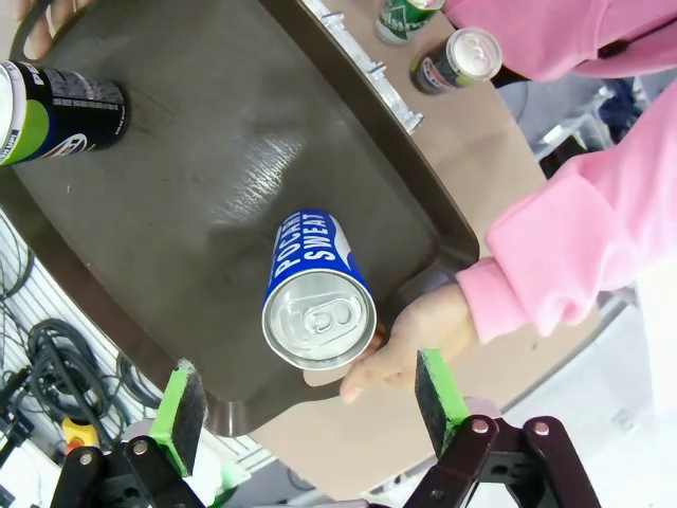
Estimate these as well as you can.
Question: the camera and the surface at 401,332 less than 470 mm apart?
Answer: yep

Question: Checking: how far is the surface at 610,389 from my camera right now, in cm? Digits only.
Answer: 136.4

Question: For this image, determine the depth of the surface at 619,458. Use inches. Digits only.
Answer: 41.5

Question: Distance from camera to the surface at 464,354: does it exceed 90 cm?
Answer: nope

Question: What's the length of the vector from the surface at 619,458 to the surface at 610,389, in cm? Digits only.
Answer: 38.8

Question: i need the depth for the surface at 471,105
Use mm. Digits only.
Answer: 453

